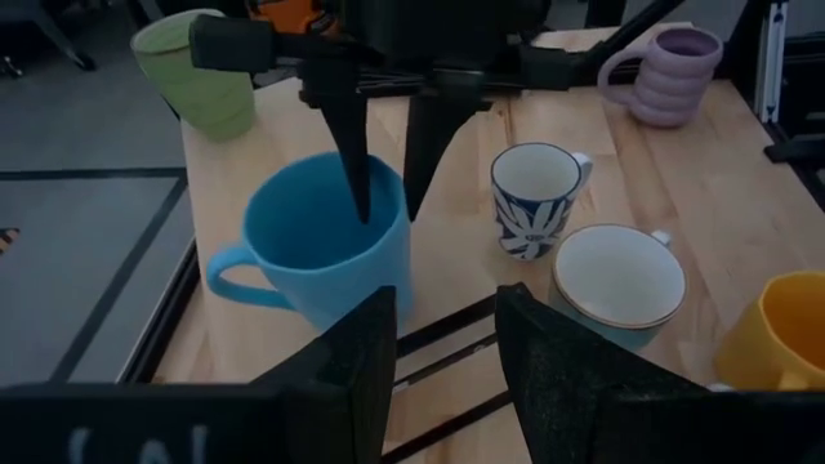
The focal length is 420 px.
Question: Which way should the green mug seen at (208, 94) slide to get farther from the centre of the photo, left or right?
Answer: left

Question: Which answer, left or right, is the true side of the gripper where the green mug seen at (208, 94) sits in the camera view?
Answer: left

Question: Suppose a cable pulls the blue mug seen at (313, 221) and the green mug seen at (208, 94) toward the lens at the same speed. Does the blue mug seen at (313, 221) arrive first?
Answer: yes

Question: If y counts upward from the bottom of the image, does min(y of the blue mug seen at (313, 221), y of the green mug seen at (208, 94)) equal the y of the blue mug seen at (313, 221)?
Answer: yes

Question: If they were matching objects, which would take up more pixels in this wrist-camera shot, the blue mug seen at (313, 221) or the green mug seen at (208, 94)?
Answer: the blue mug

